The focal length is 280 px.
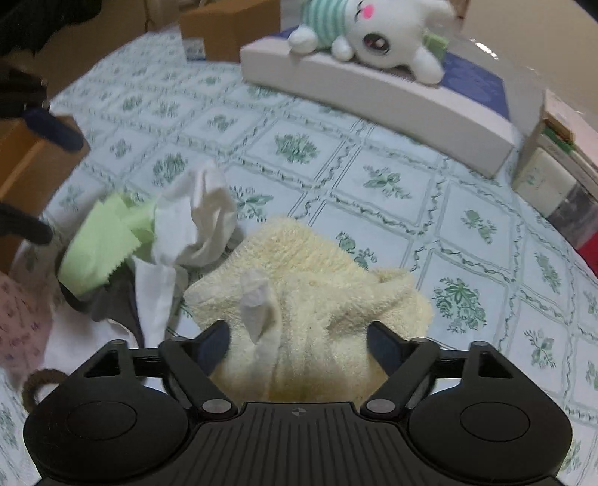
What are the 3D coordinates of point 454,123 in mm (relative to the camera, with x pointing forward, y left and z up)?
(236, -164, 142)

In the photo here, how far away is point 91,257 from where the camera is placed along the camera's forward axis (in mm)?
161

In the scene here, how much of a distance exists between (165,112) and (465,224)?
38.1 cm

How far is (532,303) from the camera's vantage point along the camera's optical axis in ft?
0.612

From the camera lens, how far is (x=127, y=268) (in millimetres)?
164

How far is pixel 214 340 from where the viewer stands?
10.2cm

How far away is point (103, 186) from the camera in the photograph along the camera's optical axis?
0.810 feet

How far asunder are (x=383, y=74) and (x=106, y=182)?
33.1 centimetres

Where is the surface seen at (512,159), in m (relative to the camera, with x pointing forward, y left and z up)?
(0.278, -0.291, 0.134)

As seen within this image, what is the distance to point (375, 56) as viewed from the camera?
239mm

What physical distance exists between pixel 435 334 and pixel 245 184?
0.202m

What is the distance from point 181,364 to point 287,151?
0.237 m

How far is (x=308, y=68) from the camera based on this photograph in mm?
275

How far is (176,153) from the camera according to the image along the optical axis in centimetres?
26.7

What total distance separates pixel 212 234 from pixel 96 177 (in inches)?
8.19

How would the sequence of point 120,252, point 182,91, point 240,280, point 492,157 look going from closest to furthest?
1. point 240,280
2. point 120,252
3. point 492,157
4. point 182,91

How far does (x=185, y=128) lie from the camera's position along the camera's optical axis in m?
0.288

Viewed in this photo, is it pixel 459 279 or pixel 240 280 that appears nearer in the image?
pixel 240 280

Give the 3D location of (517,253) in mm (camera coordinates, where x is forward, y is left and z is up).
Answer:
(211, -214, 4)

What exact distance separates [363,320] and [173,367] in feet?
0.262

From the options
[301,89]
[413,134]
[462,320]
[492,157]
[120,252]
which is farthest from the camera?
[301,89]

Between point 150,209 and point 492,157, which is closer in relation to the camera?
point 150,209

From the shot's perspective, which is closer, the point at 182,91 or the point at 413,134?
the point at 413,134
